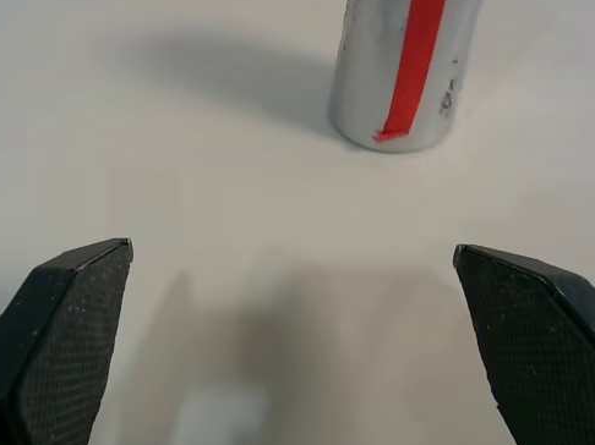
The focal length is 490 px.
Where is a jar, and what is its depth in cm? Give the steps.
Pixel: (415, 36)
Endpoints: (344, 26), (467, 47)
Span in pixels = √((467 - 344)² + (47 - 26)²) = 125 px
Real span ≈ 4.2 cm
Depth = focal length × real span / span in pixels = 490 × 4.2 / 125 = 16.5 cm
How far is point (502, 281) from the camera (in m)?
0.086
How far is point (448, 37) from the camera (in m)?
0.153
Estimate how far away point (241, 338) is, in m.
0.129
